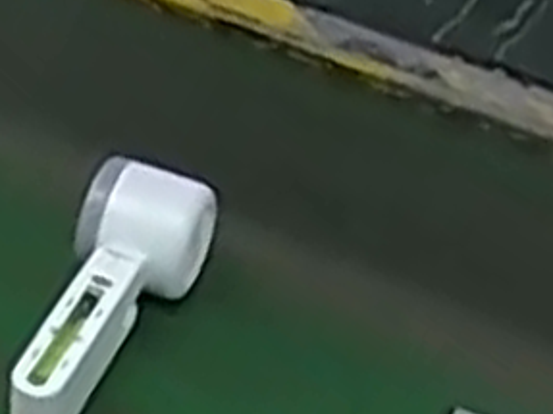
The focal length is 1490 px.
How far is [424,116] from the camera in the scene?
3.154ft

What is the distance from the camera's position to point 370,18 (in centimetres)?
104.2

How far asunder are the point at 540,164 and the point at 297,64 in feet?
0.554

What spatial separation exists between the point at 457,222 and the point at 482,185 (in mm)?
29

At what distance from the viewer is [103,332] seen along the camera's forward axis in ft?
2.190

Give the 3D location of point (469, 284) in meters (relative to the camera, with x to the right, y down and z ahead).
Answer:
(0.115, 0.047, 0.910)

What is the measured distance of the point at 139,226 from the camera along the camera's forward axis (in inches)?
27.97

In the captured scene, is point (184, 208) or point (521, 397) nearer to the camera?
point (184, 208)

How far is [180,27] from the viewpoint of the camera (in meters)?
1.016

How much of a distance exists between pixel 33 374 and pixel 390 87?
0.425 metres

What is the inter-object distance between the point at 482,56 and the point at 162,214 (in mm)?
368

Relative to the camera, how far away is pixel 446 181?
92.9cm

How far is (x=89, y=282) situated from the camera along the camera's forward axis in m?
0.676

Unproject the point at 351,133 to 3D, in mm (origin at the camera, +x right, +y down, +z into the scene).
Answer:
(46, -46, 944)

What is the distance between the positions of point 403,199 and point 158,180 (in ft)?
0.796

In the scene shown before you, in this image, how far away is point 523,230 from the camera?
2.997ft

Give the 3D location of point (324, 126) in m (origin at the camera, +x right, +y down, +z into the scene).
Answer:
(0.030, -0.051, 0.950)

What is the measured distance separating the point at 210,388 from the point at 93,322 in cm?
25.2

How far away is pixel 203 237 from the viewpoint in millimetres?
743

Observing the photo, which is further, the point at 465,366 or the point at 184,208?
the point at 465,366
